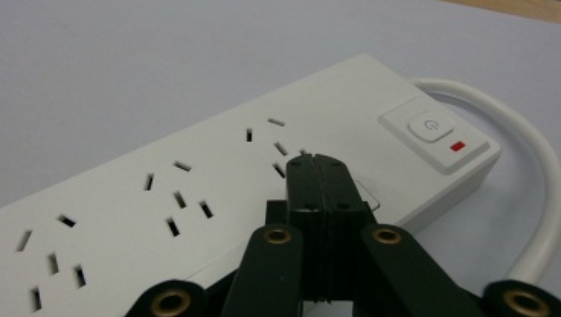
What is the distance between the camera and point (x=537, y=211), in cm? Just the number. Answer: 14.0
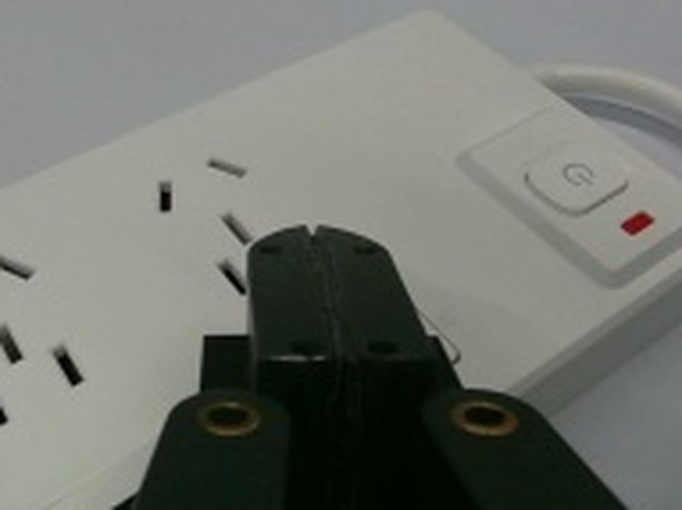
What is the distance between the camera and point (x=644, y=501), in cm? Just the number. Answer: 13.8
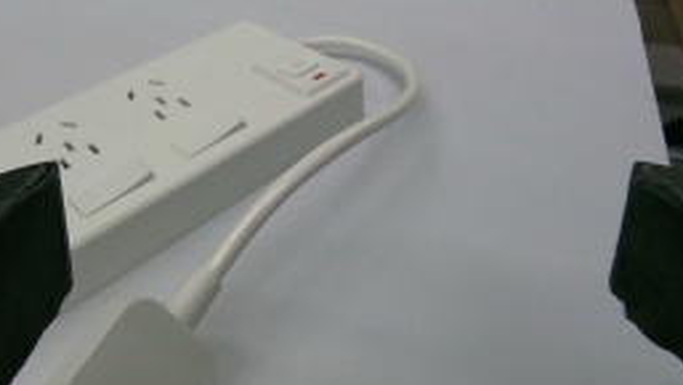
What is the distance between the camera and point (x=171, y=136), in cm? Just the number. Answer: 22.4
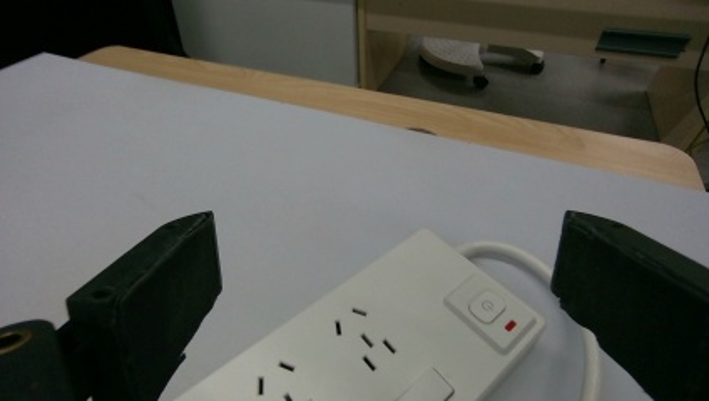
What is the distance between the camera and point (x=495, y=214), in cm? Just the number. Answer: 26.4
